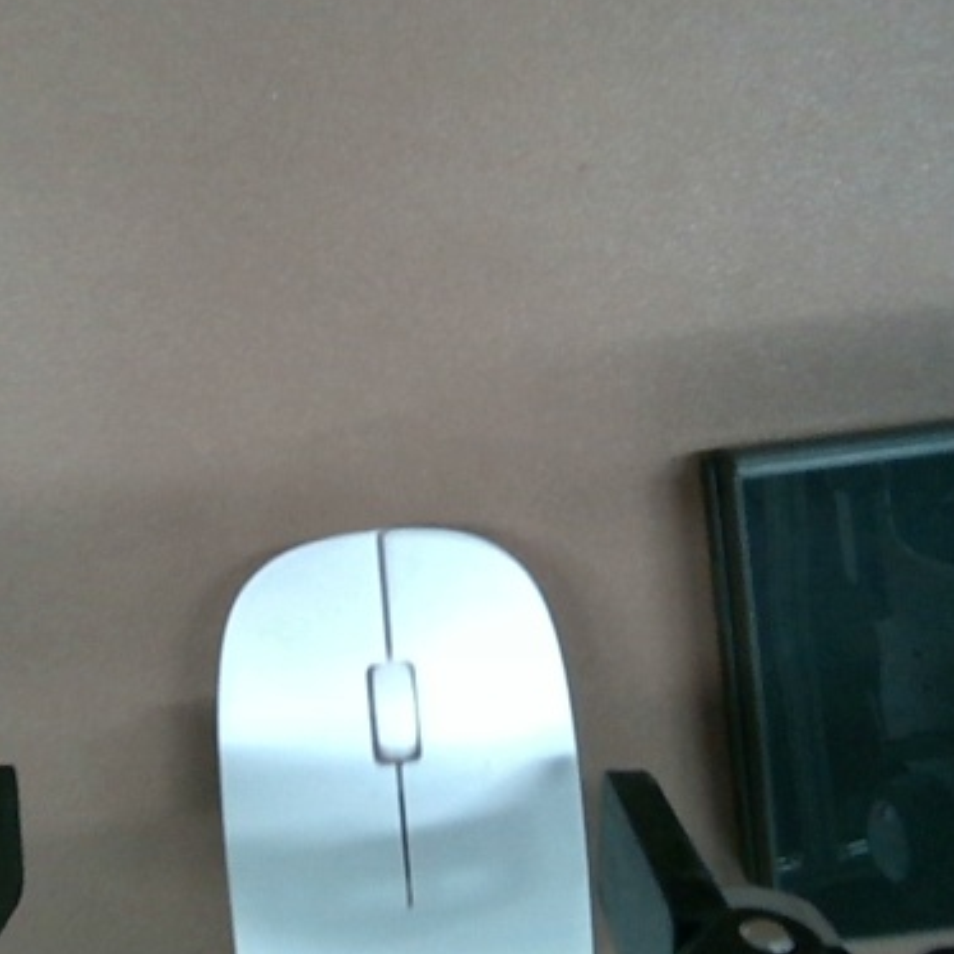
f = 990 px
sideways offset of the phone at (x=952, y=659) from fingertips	right by 10.5 cm
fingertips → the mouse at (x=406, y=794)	2.3 cm
